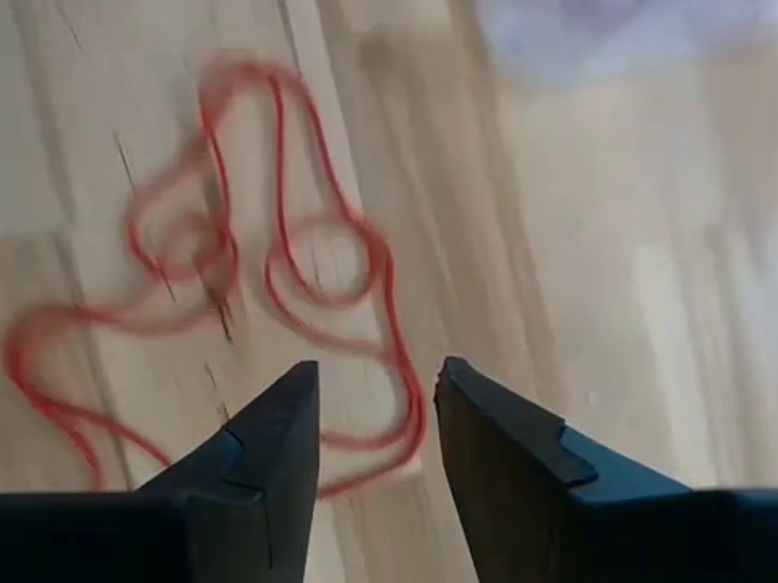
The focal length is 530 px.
fingers to the white basket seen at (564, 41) how far
[centimetres] No need to be exact. Digits only.
15
